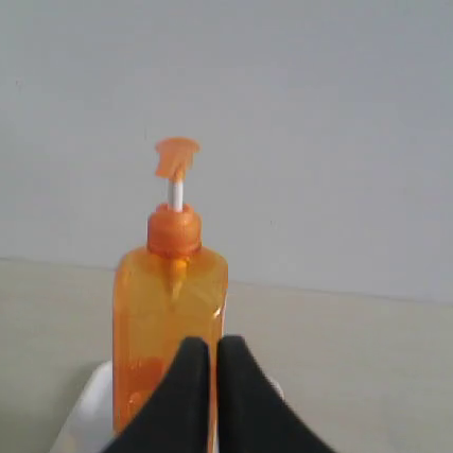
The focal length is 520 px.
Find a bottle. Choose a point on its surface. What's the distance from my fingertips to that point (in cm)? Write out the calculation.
Where the fingertips would meet: at (215, 372), depth ≈ 12.0 cm
Bottle: at (171, 281), depth ≈ 33.6 cm
Forward = object depth - fingertip depth = 33.6 - 12.0 = 21.6 cm
Right of the fingertips ≈ -3.0 cm
Down from the fingertips ≈ -0.1 cm
Distance = sqrt(forward^2 + right^2 + down^2) = sqrt(21.6^2 + (-3.0)^2 + (-0.1)^2) = 21.8 cm
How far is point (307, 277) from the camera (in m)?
0.722
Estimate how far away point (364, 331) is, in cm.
64.8
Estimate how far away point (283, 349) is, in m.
0.608
